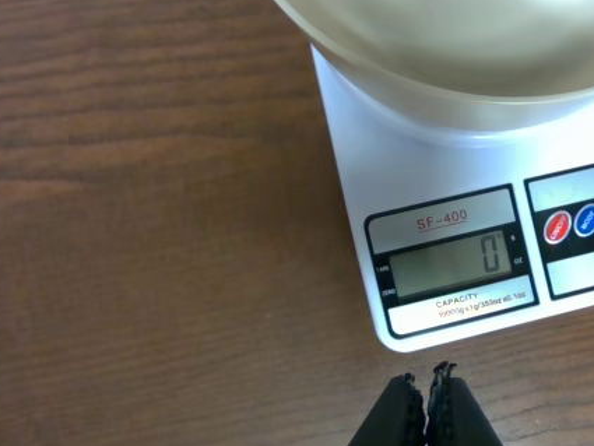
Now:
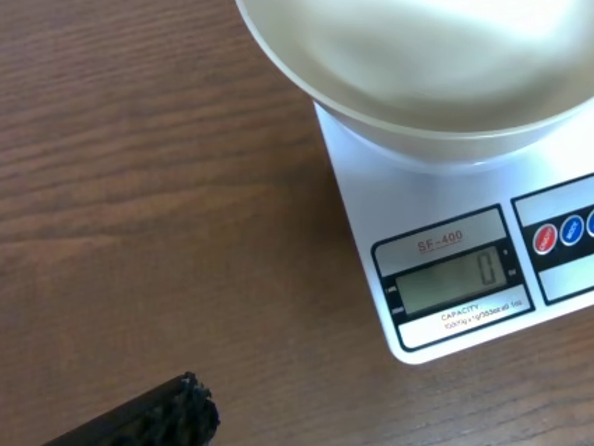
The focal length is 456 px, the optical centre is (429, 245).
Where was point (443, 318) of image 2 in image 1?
[438, 304]
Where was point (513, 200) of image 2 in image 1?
[527, 181]
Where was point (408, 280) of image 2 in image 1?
[403, 260]
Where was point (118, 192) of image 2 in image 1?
[83, 133]
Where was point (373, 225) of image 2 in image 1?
[369, 196]
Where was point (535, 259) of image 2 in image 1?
[545, 248]
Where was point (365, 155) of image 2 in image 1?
[365, 115]
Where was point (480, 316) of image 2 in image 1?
[478, 306]
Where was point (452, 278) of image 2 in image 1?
[451, 262]
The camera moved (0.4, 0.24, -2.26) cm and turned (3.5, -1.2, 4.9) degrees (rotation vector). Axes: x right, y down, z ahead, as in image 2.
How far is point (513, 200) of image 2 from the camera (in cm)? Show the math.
In image 1: (527, 181)
Lens distortion: small
With the camera's turn undone = (527, 181) rotated by (-3.5, 1.2, -4.9) degrees = (532, 200)
Parallax in x = 532 - 513 = 19 px
Pixels from centre = 532 - 429 = 103 px
Depth = (focal length * move right - pixels from centre * move ahead) / parallax = (456 * 0.4 - 103 * (-2.26)) / 19 = (182.4 - (-232.78)) / 19 = 415.18 / 19 = 21.9 cm
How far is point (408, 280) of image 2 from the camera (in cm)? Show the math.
In image 1: (403, 260)
Lens distortion: small
With the camera's turn undone = (403, 260) rotated by (-3.5, 1.2, -4.9) degrees = (415, 290)
Parallax in y = 290 - 280 = 10 px
Pixels from centre = 290 - 245 = 45 px
Depth = (focal length * move down - pixels from centre * move ahead) / parallax = (456 * 0.24 - 45 * (-2.26)) / 10 = (109.44 - (-101.7)) / 10 = 211.14 / 10 = 21.1 cm
